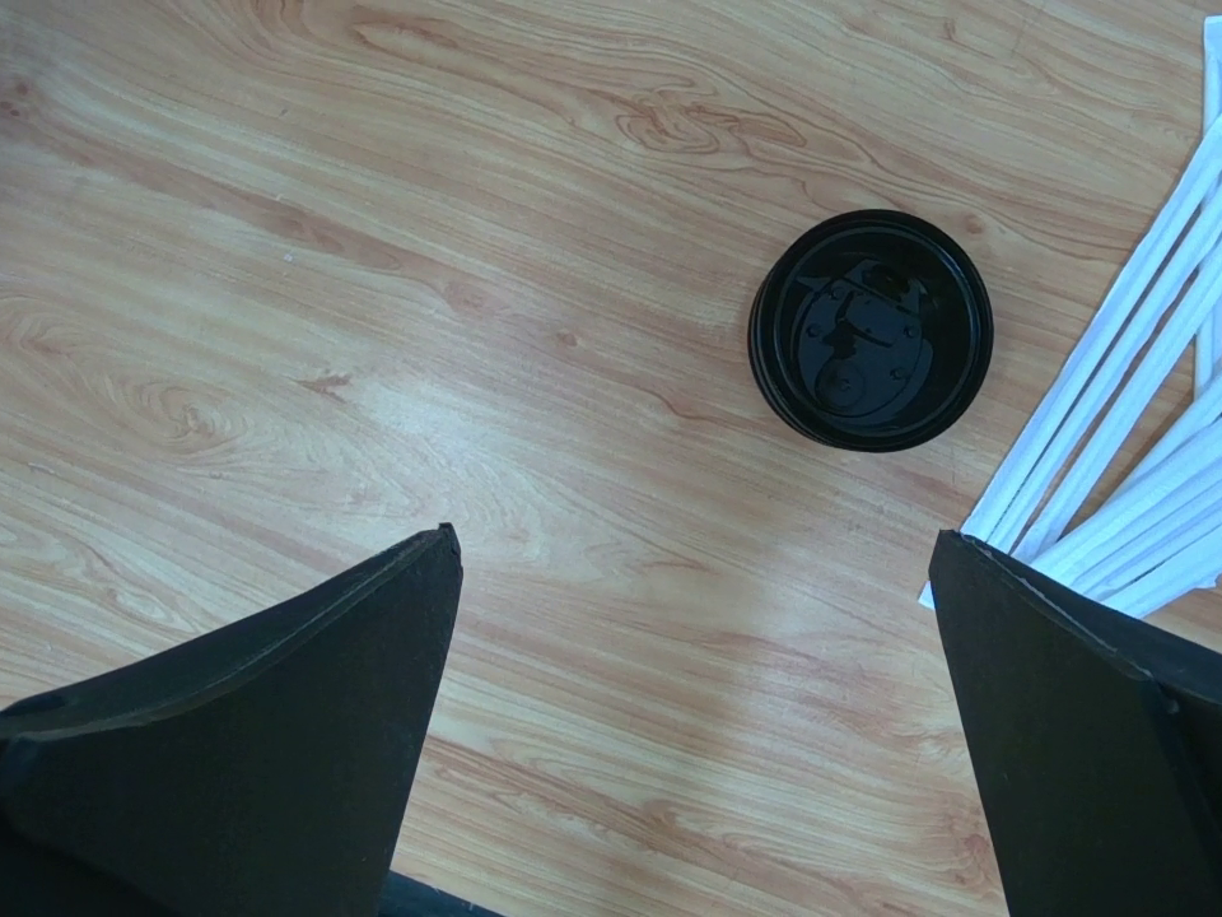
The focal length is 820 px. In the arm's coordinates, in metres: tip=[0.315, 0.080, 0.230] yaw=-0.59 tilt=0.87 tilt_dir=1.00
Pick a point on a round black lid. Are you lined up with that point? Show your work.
Round black lid: at (873, 326)
Spot straight below the gripper: (712, 489)
Gap right in the picture ≈ 0.064 m
Gap up in the picture ≈ 0.066 m
Picture right, in the arm's axes = (cos(yaw), sin(yaw)) = (cos(-0.59), sin(-0.59)) = (0.831, -0.556)
Picture up, in the arm's axes = (-sin(yaw), cos(yaw)) = (0.556, 0.831)
Move = gap right × picture right + gap up × picture up = 0.064 × (0.831, -0.556) + 0.066 × (0.556, 0.831) = (0.090, 0.019) m
Target = tip + move = (0.315, 0.080) + (0.090, 0.019) = (0.405, 0.099) m
Length of the move = √(0.090² + 0.019²) = 0.092 m
Lined up (within 0.02 m)? 0.092 ≥ 0.02, so no
